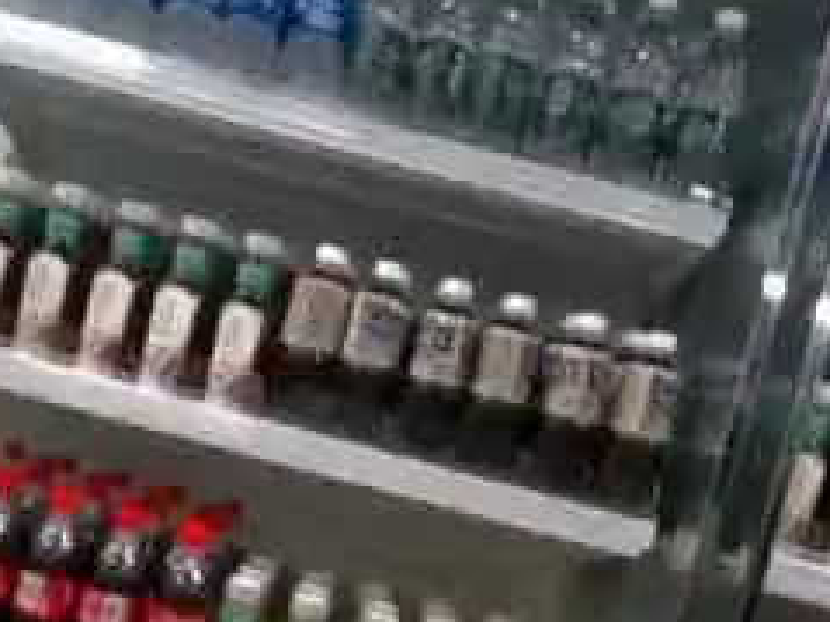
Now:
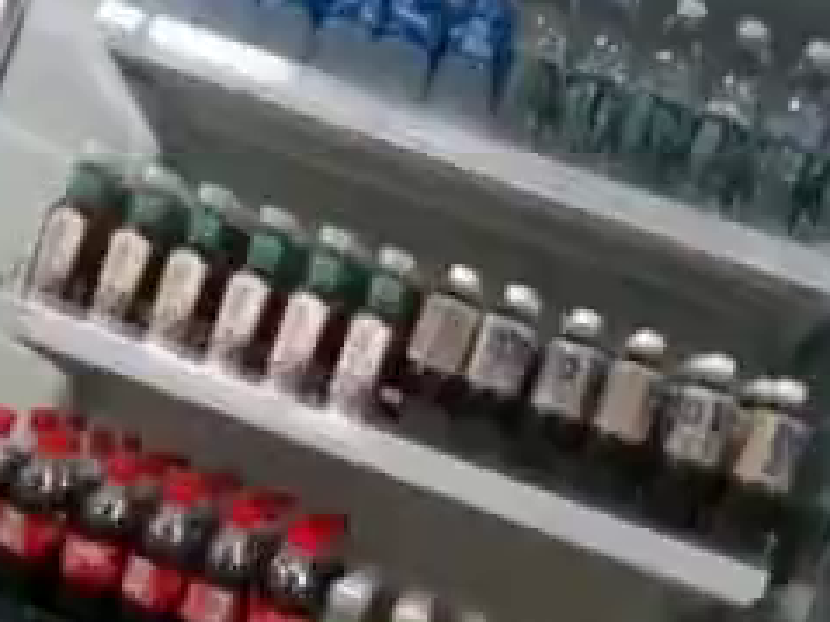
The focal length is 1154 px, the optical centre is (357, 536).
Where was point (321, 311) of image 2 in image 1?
[191, 302]
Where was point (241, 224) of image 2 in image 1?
[102, 219]
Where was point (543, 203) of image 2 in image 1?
[405, 174]
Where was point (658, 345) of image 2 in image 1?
[528, 308]
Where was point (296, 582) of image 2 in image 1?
[191, 577]
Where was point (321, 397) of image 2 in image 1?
[199, 391]
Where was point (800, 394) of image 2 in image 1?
[671, 344]
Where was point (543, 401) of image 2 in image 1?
[421, 374]
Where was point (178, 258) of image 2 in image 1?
[38, 261]
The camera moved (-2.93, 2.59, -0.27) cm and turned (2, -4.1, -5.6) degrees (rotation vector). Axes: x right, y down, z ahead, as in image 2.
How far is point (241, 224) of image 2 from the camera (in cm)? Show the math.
Same point in image 1: (102, 219)
Lens distortion: small
Corrected for the turn = (102, 219) rotated by (-2, 4.1, 5.6) degrees = (219, 247)
Shift in y = 247 - 224 = 23 px
Pixels from centre = 247 - 536 = -289 px
Depth = (focal length * move down - pixels from centre * move ahead) / shift = (1154 * 2.59 - (-289) * (-0.27)) / 23 = (2988.86 - 78.03) / 23 = 2910.83 / 23 = 126.6 cm
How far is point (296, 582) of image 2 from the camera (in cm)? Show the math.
Same point in image 1: (191, 577)
Lens distortion: small
Corrected for the turn = (191, 577) rotated by (-2, 4.1, 5.6) degrees = (269, 605)
Shift in x = 269 - 296 = -27 px
Pixels from centre = 269 - 357 = -88 px
Depth = (focal length * move right - pixels from centre * move ahead) / shift = (1154 * (-2.93) - (-88) * (-0.27)) / (-27) = (-3381.22 - 23.76) / (-27) = -3404.98 / (-27) = 126.1 cm
